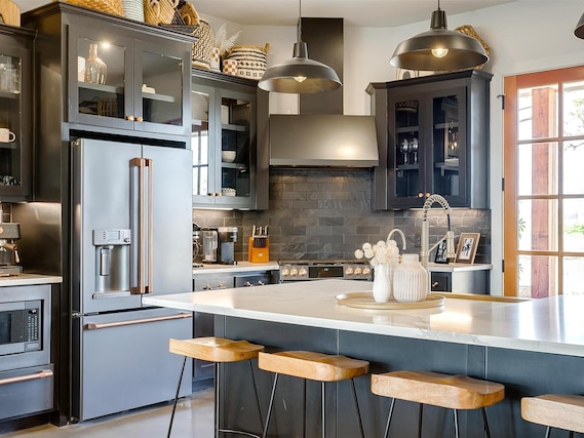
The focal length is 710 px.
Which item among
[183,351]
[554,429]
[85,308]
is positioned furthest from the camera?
[85,308]

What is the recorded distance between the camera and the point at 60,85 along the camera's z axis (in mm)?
4362

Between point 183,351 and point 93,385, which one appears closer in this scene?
point 183,351

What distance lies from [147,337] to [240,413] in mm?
1385

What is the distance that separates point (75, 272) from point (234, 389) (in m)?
1.43

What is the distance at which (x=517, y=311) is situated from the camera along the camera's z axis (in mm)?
2825

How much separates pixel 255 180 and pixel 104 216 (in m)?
1.76

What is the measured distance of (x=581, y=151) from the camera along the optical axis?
5.20m

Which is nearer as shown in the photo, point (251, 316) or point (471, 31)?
point (251, 316)

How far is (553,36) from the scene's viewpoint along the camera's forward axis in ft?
17.8

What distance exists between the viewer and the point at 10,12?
4460 millimetres

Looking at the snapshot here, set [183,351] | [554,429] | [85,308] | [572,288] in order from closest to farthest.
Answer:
[554,429], [183,351], [85,308], [572,288]

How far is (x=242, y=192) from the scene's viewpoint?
5916 millimetres

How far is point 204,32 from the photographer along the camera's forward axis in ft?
18.3

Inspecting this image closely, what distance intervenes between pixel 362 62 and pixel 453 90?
103 cm

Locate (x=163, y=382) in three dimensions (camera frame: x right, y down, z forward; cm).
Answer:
(-86, 109, 475)

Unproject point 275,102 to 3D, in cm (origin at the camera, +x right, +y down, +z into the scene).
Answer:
(-14, -103, 626)

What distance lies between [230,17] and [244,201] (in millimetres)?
1610

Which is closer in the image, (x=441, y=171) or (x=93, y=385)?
(x=93, y=385)

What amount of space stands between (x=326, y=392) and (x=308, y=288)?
742 mm

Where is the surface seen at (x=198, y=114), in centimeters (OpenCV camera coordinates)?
(-73, -82, 556)

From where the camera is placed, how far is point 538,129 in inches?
215

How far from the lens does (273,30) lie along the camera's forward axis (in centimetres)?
634
